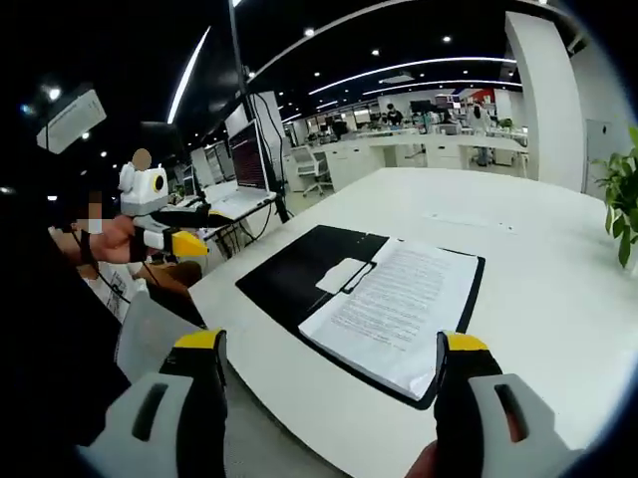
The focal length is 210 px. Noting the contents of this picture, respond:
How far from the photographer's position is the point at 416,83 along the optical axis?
4444 millimetres

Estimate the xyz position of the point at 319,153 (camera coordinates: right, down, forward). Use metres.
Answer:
(-0.131, -1.479, 3.230)

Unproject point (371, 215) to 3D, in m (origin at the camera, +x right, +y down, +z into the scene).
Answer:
(0.136, -0.089, 0.642)

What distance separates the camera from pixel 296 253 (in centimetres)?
54.9

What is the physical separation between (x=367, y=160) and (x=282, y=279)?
2.47 m

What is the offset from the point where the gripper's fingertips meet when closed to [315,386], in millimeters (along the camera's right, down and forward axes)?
(-20, 128, 108)

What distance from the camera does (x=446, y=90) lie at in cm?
441.7

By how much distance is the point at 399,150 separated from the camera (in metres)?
3.27

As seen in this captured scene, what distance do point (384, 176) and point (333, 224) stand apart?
52.9 centimetres

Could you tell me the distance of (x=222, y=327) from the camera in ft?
1.20

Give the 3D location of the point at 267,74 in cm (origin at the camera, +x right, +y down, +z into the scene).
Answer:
(-125.1, -355.7, 320.6)

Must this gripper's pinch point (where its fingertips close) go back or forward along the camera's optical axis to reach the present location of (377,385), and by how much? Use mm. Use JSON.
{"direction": "forward", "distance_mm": 90}

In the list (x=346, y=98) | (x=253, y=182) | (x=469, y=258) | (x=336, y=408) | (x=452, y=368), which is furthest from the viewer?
(x=346, y=98)

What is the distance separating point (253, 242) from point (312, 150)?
2933mm

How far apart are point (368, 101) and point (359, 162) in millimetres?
3752

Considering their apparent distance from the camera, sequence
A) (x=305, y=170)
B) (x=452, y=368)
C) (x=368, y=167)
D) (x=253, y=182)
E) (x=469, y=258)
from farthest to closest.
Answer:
(x=305, y=170) → (x=368, y=167) → (x=253, y=182) → (x=469, y=258) → (x=452, y=368)

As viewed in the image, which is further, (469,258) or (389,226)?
(389,226)

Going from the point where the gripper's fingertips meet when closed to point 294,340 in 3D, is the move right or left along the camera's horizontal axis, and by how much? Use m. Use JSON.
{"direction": "left", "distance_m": 0.057}

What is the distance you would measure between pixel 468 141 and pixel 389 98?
413.0cm

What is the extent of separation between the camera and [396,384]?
199 mm

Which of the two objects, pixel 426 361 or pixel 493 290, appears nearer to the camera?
pixel 426 361

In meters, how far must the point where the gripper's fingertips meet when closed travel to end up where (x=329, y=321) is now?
0.20

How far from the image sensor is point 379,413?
18.1cm

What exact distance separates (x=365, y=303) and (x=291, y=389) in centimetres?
18.1

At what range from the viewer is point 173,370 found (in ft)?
0.26

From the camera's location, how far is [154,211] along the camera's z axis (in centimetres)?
23.4
